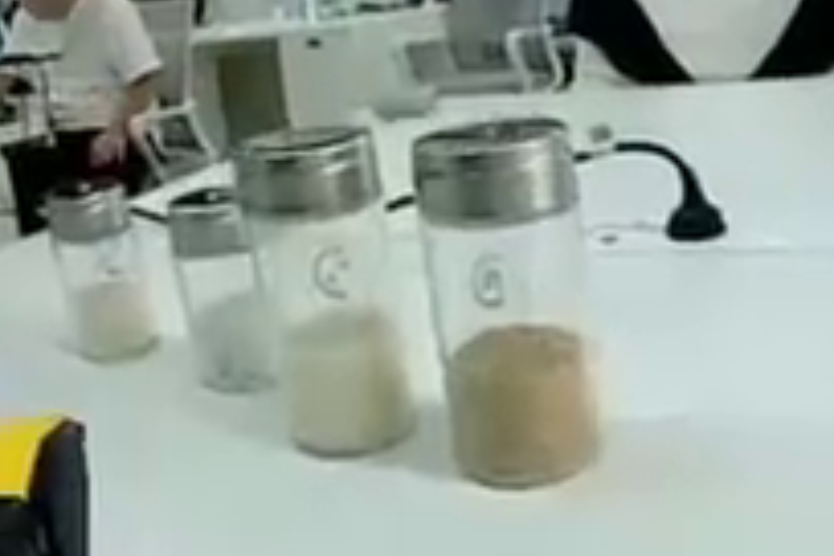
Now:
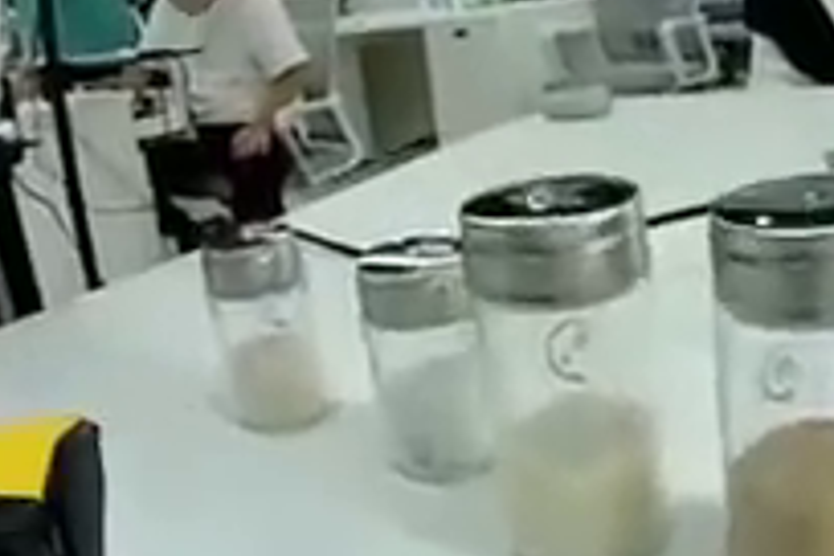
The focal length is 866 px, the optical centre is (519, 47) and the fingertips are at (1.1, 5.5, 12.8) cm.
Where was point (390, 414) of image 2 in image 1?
[200, 340]
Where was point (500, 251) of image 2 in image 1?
[260, 172]
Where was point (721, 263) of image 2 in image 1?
[421, 181]
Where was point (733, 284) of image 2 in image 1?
[428, 195]
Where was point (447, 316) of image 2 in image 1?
[236, 247]
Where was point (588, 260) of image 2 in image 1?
[327, 180]
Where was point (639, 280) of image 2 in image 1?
[370, 200]
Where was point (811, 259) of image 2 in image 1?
[483, 169]
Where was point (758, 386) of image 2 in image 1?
[469, 291]
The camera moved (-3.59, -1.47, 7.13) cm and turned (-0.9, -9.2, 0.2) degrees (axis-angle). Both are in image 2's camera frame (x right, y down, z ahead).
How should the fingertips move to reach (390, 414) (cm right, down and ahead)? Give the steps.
Match in image 1: (200, 340)
Lens distortion: large, but it mostly cancels out here
Corrected for the turn = (200, 340) rotated by (0.9, 9.2, -0.2) degrees = (352, 313)
Shift in y = 313 − 414 = -101 px
Pixels from centre = 313 − 47 = 266 px
Depth = (focal length × move down − pixels from centre × move ahead) ÷ shift = (866 × (-1.47) − 266 × 7.13) ÷ (-101) = (-1273.02 − 1896.58) ÷ (-101) = -3169.6 ÷ (-101) = 31.4 cm
Right of the camera ≈ -5.1 cm
Down from the camera ≈ 14.4 cm
From the fingertips = (right, down, depth) − fingertips = (-5.1, 14.4, 31.4) − (1.1, 5.5, 12.8) = (-6.2, 8.9, 18.6) cm
Would the fingertips close on that exact spot? no
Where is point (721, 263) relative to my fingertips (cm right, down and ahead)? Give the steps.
Match in image 1: (421, 181)
Lens distortion: small
Corrected for the turn = (421, 181) rotated by (0.9, 9.2, -0.2) degrees = (561, 167)
Shift in x = 561 − 721 = -160 px
Pixels from centre = 561 − 519 = 42 px
Depth = (focal length × move right − pixels from centre × move ahead) ÷ shift = (866 × (-3.59) − 42 × 7.13) ÷ (-160) = (-3108.94 − 299.46) ÷ (-160) = -3408.4 ÷ (-160) = 21.3 cm
Right of the camera ≈ 5.2 cm
Down from the camera ≈ 5.6 cm
From the fingertips = (right, down, depth) − fingertips = (5.2, 5.6, 21.3) − (1.1, 5.5, 12.8) = (4.1, 0.1, 8.5) cm
Would the fingertips close on that exact spot? no
